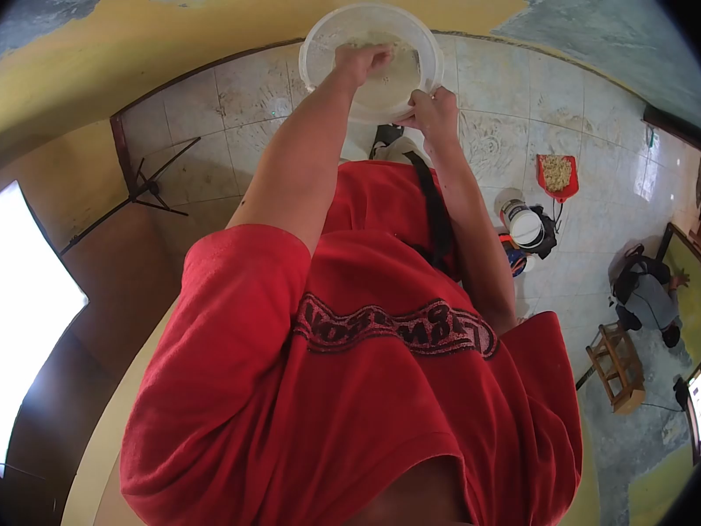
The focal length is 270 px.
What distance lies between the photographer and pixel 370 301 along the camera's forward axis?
246 millimetres

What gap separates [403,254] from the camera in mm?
278

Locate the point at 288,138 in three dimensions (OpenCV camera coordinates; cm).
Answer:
(-5.5, -11.3, 22.3)

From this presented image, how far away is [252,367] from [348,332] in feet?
0.297

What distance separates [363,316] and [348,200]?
8.01 inches

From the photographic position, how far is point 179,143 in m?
1.196

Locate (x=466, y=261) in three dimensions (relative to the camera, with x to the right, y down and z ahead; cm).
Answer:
(16.4, -0.3, 35.5)

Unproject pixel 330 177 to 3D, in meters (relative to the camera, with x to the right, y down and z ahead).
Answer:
(-0.018, -0.081, 0.248)

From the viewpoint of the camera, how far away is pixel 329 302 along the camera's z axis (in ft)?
0.810

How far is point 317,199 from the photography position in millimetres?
224

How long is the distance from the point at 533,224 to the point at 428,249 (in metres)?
1.095

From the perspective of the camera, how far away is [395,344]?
0.191m

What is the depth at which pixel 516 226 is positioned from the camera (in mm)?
1126

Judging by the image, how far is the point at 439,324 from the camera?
0.214 meters

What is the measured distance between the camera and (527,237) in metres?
1.118

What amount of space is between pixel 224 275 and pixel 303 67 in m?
0.353

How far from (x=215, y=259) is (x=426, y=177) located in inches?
14.21
